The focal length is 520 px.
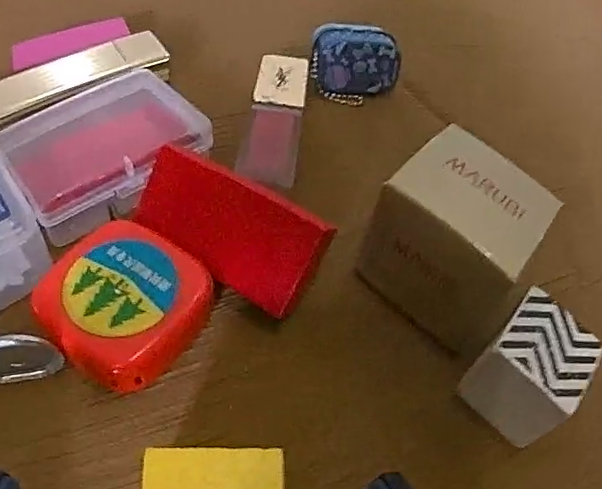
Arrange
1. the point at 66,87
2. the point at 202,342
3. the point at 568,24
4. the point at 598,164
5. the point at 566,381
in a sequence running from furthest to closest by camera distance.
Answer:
the point at 568,24, the point at 598,164, the point at 66,87, the point at 202,342, the point at 566,381

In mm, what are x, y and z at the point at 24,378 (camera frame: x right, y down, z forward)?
(-82, 39, 137)

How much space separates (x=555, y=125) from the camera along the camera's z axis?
259 mm

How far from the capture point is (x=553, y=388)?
12.6cm

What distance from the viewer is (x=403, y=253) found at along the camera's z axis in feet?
0.504

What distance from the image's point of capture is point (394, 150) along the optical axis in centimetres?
22.0

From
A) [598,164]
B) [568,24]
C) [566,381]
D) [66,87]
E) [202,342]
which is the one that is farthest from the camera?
[568,24]

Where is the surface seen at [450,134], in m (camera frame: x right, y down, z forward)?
(0.048, -0.035, 0.158)

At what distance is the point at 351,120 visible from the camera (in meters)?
0.228

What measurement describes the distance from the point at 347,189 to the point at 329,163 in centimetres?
1.5

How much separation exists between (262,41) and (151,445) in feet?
0.693

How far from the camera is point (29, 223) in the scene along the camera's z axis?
145mm

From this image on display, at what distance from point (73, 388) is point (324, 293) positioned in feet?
0.278

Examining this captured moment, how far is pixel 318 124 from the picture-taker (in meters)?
0.223

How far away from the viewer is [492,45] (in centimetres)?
30.3

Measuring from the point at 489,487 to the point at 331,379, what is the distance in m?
0.060

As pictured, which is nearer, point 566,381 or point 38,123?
point 566,381

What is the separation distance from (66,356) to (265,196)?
76mm

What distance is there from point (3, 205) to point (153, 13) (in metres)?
0.183

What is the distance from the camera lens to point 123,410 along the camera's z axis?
0.449 ft

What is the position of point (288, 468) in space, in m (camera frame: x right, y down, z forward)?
(-0.002, 0.061, 0.134)

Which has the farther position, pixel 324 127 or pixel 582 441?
pixel 324 127
